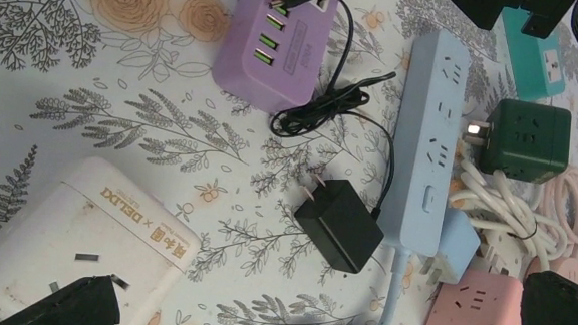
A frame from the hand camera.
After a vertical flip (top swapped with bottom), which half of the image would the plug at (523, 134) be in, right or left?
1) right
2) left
1
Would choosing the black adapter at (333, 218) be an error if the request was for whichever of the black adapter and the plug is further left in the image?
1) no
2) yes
1
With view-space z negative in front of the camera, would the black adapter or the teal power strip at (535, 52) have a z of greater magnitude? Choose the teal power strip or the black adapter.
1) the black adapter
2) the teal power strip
2
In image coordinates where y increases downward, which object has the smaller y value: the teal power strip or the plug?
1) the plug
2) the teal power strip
2
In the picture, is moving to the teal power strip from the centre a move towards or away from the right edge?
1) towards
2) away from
1
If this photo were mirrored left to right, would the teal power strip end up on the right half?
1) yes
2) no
2
